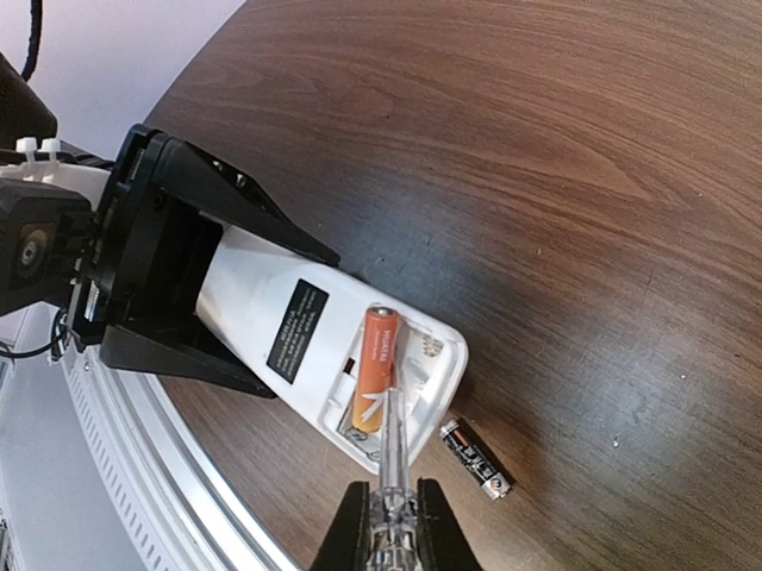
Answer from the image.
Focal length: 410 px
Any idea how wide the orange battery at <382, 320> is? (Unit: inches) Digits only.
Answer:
0.4
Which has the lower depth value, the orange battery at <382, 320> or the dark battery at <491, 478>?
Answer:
orange battery
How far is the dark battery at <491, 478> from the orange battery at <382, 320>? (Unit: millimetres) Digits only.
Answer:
94
